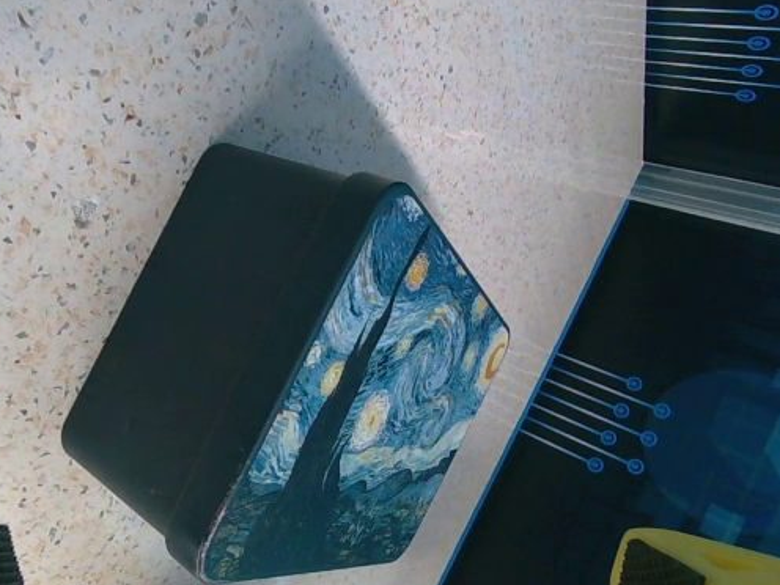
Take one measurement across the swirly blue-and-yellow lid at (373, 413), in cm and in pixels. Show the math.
Real size ≈ 12.6 cm
Edges: (291, 573), (455, 255)
Size in the image = √((455 - 291)² + (573 - 255)²) = 358 px
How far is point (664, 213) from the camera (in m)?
0.790
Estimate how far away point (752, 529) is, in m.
0.647
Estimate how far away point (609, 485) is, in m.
0.722
